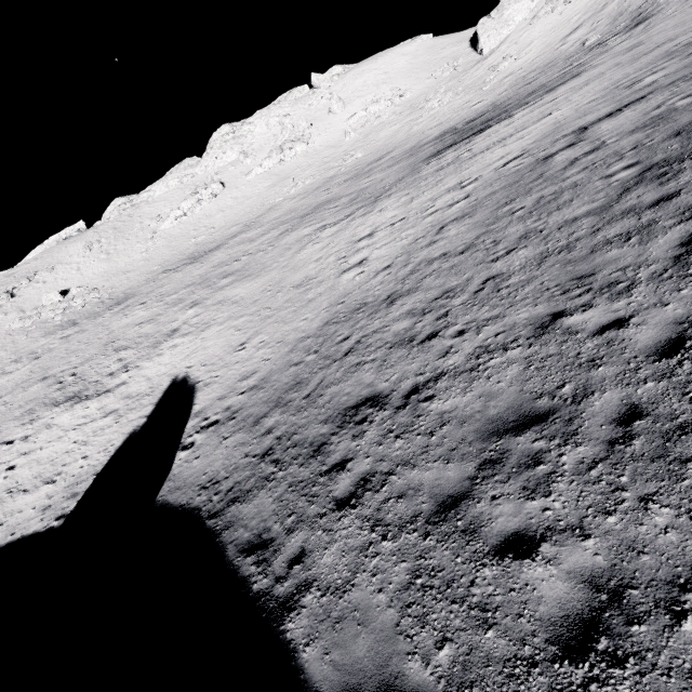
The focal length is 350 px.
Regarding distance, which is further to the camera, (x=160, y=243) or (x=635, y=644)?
(x=160, y=243)

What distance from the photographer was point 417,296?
462 inches

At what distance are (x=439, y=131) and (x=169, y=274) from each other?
34.5 metres

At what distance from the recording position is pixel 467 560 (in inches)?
184

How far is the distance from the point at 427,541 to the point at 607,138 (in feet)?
46.6

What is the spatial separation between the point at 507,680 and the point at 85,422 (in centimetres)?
2410

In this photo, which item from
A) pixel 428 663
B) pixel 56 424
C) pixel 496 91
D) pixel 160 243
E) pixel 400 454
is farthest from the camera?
pixel 160 243

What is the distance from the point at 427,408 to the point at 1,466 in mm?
25514

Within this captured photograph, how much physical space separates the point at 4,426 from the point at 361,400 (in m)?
28.2

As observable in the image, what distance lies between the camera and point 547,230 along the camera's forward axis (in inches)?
384

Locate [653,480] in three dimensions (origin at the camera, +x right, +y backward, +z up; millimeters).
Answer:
(3605, -4055, -1578)

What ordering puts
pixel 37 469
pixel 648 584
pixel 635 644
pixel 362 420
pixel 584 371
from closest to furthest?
1. pixel 635 644
2. pixel 648 584
3. pixel 584 371
4. pixel 362 420
5. pixel 37 469

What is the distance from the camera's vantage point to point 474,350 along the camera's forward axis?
26.1 ft

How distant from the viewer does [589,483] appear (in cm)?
445

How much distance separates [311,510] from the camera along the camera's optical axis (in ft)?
23.9

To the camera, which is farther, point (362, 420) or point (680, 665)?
point (362, 420)

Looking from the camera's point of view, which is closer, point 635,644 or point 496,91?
point 635,644

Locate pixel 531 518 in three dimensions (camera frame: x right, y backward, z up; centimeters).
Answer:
(245, -457, -228)

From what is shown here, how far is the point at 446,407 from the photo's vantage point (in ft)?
23.6

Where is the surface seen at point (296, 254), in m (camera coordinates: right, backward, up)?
(-3.60, -25.31, 6.68)

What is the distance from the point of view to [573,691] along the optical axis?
3205 millimetres

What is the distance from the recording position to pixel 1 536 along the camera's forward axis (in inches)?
589

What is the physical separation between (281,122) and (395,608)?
7644 centimetres
